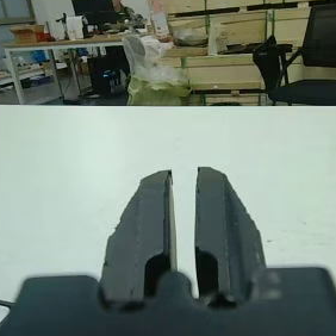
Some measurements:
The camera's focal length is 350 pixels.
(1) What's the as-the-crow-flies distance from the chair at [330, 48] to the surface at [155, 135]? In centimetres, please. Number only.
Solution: 199.2
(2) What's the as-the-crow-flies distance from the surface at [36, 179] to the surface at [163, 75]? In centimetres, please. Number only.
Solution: 215.5
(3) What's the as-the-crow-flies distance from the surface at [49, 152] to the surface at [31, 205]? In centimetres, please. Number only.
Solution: 15.6
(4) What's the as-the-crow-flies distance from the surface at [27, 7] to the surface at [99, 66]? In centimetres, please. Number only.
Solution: 230.4
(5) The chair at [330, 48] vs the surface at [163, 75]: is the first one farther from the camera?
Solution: nope
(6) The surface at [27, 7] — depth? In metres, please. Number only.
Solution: 5.145
